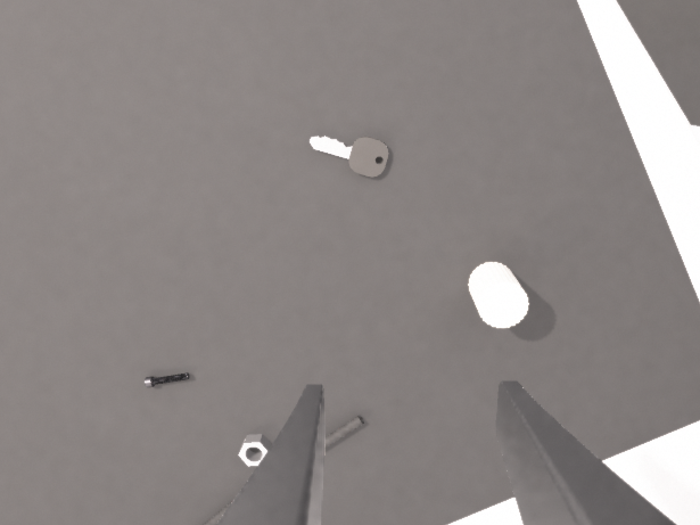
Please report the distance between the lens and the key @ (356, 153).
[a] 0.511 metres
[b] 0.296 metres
b
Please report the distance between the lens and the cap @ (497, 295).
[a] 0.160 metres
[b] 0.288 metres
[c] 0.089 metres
b
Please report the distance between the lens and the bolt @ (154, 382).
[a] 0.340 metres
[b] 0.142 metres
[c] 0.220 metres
a
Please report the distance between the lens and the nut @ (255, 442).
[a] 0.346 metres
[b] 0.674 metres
a
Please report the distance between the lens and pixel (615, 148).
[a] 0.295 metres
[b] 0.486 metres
a
